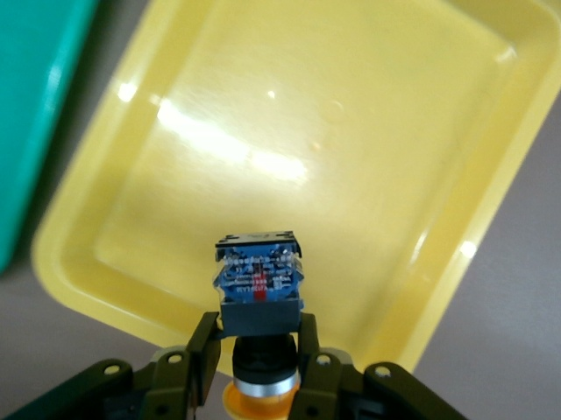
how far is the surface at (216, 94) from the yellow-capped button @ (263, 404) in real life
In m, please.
It comes to 0.193 meters.
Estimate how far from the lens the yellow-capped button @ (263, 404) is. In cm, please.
Roughly 14.1 centimeters.
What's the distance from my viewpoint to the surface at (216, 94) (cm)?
That's 23.7 centimeters.
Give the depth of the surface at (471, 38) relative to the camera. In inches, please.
Approximately 9.9 inches.
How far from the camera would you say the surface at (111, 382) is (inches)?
4.1 inches, roughly.
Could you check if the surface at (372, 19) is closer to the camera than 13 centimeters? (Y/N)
N
